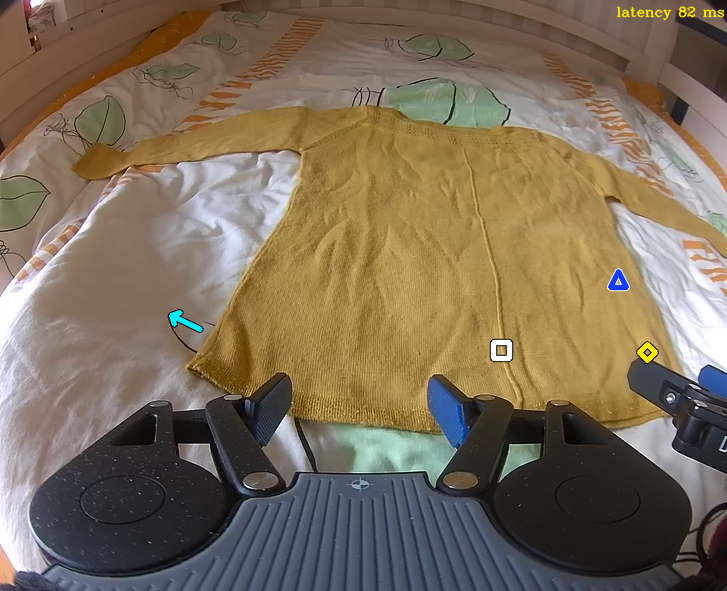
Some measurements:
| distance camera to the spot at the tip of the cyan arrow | 24 cm. |
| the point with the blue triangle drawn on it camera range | 27 cm. |
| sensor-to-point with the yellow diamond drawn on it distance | 21 cm. |
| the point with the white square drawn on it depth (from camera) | 23 cm. |
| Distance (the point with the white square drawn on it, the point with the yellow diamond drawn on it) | 15 cm. |
